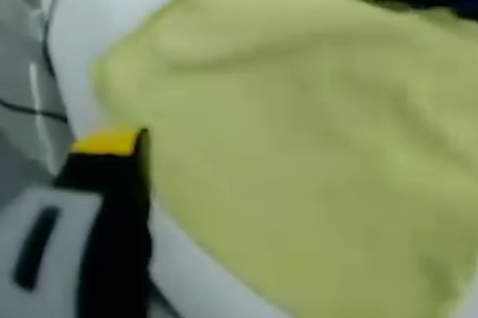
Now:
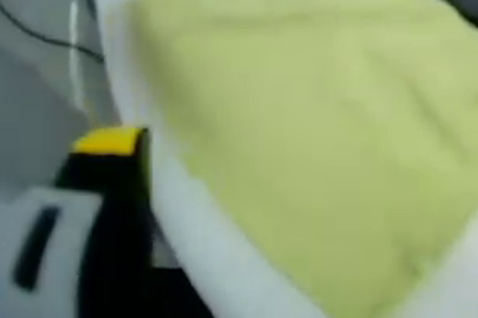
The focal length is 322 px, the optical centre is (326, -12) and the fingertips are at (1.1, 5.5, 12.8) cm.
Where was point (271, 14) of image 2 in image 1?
[236, 51]
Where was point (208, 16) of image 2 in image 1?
[172, 58]
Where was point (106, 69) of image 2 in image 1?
[71, 127]
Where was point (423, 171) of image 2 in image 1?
[429, 190]
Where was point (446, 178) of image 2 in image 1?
[454, 191]
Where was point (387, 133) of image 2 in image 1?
[382, 157]
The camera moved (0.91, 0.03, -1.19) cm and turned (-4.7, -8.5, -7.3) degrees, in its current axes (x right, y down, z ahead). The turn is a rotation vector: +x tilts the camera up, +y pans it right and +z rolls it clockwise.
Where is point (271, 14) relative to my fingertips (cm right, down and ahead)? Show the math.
In image 1: (236, 51)
Lens distortion: too large to triangulate
Depth by eye ≈ 28.1 cm
Right of the camera = (x - centre x) * depth / focal length = (271 - 326) * 28.1 / 322 = -4.8 cm
Down from the camera = (y - centre y) * depth / focal length = (14 - (-12)) * 28.1 / 322 = 2.3 cm
From the fingertips = (right, down, depth) - fingertips = (-4.8, 2.3, 28.1) - (1.1, 5.5, 12.8) = (-5.9, -3.2, 15.3) cm
Is that point where the fingertips would close? no
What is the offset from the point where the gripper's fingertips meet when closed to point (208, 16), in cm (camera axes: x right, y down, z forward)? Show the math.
In image 1: (172, 58)
Lens distortion: too large to triangulate
Depth by eye ≈ 29.3 cm
Right of the camera ≈ -11.3 cm
Down from the camera ≈ 2.7 cm
From the fingertips = (right, down, depth) - fingertips = (-11.3, 2.7, 29.3) - (1.1, 5.5, 12.8) = (-12.4, -2.8, 16.5) cm
Is that point where the fingertips would close? no
